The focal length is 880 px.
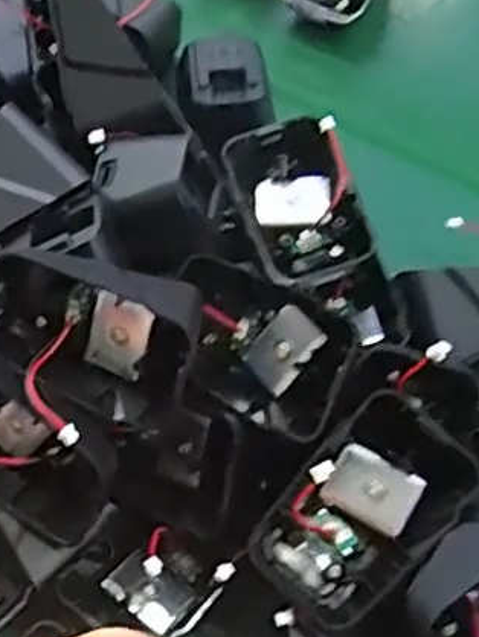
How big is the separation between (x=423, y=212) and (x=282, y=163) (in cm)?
10.6

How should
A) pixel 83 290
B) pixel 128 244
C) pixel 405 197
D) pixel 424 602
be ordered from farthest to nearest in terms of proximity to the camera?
pixel 405 197
pixel 128 244
pixel 83 290
pixel 424 602

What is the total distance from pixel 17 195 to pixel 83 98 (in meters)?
0.053

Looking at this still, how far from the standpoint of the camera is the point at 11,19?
38.9cm

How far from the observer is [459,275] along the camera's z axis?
1.069 ft

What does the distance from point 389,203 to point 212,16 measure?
131 mm

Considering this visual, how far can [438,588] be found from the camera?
9.90 inches

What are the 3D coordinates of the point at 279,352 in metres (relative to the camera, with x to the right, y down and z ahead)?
(0.014, 0.012, 0.296)

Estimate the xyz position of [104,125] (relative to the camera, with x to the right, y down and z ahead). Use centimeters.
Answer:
(-5.1, -7.3, 33.6)

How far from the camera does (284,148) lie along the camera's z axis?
14.04 inches

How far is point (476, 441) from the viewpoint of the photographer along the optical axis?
0.307m

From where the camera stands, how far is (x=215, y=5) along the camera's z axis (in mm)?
451

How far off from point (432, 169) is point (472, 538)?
8.81 inches

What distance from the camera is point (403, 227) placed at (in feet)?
1.421

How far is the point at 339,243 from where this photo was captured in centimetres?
34.5

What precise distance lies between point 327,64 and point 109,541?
0.256m

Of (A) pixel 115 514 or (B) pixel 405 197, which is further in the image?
(B) pixel 405 197

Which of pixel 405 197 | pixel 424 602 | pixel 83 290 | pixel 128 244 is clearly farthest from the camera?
pixel 405 197

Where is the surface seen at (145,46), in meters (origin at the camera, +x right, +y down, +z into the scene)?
(-0.040, -0.117, 0.379)

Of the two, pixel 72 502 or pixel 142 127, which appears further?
pixel 142 127

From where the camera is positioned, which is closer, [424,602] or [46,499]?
[424,602]

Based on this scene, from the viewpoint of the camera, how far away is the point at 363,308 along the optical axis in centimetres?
34.6

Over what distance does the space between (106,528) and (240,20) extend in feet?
0.883
